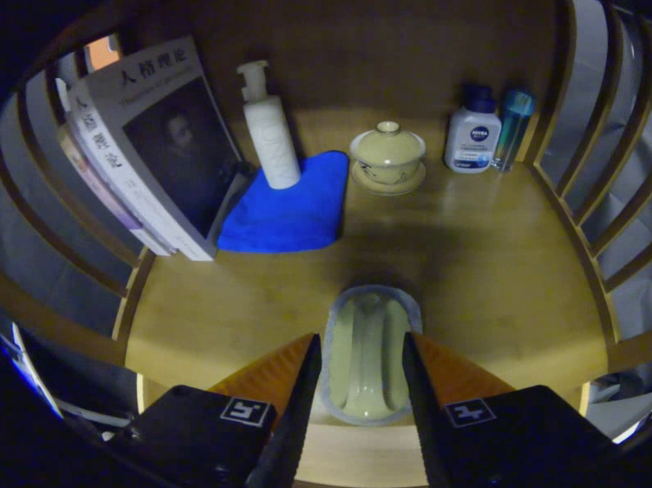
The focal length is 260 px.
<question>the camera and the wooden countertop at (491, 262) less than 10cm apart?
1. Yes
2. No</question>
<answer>2. No</answer>
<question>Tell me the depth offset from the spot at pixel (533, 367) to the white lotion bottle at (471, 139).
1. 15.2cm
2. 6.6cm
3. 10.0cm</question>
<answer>3. 10.0cm</answer>
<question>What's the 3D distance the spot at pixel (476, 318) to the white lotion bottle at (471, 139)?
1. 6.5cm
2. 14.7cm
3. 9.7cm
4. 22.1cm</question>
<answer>4. 22.1cm</answer>
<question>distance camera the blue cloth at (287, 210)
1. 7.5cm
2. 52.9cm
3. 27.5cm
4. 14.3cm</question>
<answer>3. 27.5cm</answer>
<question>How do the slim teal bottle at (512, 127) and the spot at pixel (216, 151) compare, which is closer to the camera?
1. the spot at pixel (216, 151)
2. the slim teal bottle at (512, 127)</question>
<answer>2. the slim teal bottle at (512, 127)</answer>
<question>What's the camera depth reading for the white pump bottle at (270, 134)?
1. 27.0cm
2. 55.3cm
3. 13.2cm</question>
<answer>1. 27.0cm</answer>
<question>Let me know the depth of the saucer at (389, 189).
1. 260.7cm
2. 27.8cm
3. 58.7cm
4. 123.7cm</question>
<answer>2. 27.8cm</answer>
